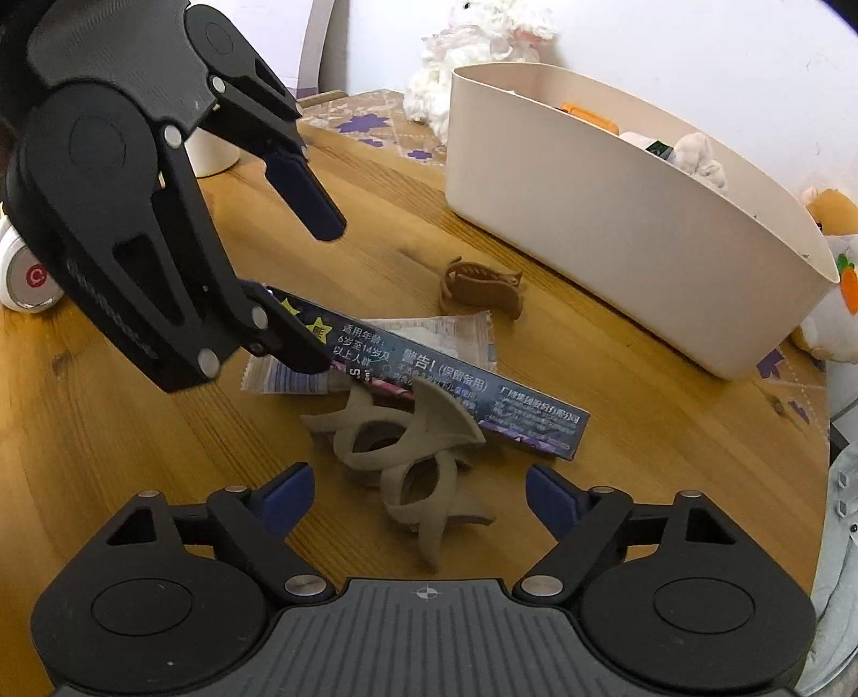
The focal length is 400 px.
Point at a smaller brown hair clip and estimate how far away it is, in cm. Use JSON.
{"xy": [480, 288], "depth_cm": 23.4}
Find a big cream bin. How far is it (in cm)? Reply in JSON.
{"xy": [615, 213], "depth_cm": 19.7}
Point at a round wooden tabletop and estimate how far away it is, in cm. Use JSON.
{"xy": [133, 428], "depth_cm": 17.7}
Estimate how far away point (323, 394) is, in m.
0.20
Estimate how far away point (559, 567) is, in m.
0.06
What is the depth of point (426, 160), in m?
0.36
